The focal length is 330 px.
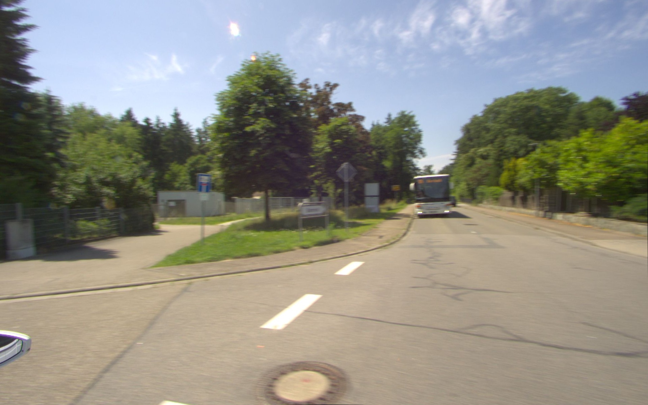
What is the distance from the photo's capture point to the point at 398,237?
13128 millimetres

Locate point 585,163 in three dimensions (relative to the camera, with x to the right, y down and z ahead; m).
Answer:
(12.92, -2.15, 16.41)

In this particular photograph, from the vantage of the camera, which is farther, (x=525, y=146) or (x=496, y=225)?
(x=525, y=146)

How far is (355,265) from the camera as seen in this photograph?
7.73 m

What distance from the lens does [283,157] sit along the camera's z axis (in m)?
18.6

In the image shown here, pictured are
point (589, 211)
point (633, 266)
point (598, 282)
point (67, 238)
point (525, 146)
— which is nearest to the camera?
point (598, 282)

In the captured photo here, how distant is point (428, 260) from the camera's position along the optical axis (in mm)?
8233

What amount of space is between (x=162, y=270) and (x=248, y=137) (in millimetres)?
11518

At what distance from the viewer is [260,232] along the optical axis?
52.4 feet

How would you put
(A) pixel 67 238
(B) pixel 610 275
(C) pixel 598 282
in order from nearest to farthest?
(C) pixel 598 282 < (B) pixel 610 275 < (A) pixel 67 238

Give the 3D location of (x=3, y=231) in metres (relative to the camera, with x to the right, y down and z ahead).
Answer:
(-10.09, 0.69, 10.41)

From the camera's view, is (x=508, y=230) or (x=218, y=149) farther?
(x=218, y=149)

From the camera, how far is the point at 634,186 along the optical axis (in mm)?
14758

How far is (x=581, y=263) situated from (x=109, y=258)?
1269 centimetres

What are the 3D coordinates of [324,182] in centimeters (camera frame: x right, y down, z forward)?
(2, -187, 2437)

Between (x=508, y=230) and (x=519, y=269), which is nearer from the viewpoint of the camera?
(x=519, y=269)

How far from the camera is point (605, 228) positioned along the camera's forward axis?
47.6ft

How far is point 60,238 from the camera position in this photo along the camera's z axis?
13.0 metres

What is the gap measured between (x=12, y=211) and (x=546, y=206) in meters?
27.3

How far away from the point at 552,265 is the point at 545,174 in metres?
15.0

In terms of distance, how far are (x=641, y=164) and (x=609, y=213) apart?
305cm

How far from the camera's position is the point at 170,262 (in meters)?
8.42

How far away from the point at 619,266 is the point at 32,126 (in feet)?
63.7
